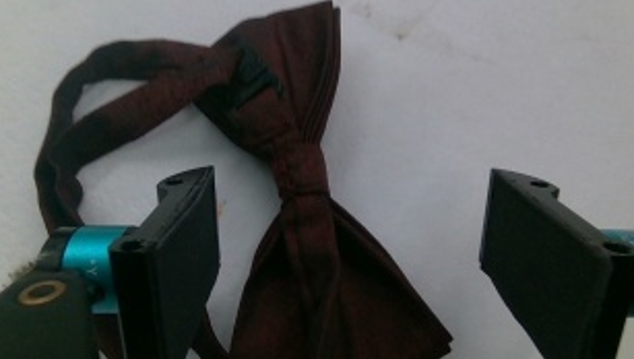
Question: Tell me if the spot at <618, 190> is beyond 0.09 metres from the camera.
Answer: Yes

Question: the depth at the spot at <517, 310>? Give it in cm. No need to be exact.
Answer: That's 9 centimetres.

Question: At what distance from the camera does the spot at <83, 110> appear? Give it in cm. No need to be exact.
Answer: Somewhere near 15 centimetres.

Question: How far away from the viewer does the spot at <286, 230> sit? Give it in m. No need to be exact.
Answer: Approximately 0.11 metres.

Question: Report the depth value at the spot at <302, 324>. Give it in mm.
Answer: The spot at <302, 324> sits about 108 millimetres away.

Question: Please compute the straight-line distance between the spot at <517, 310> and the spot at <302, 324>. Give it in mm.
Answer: It comes to 48 millimetres.

